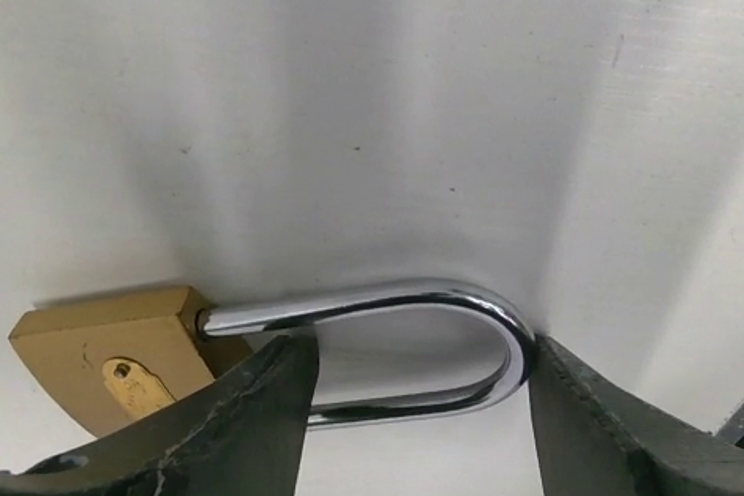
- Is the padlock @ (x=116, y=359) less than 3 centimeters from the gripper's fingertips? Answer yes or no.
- No.
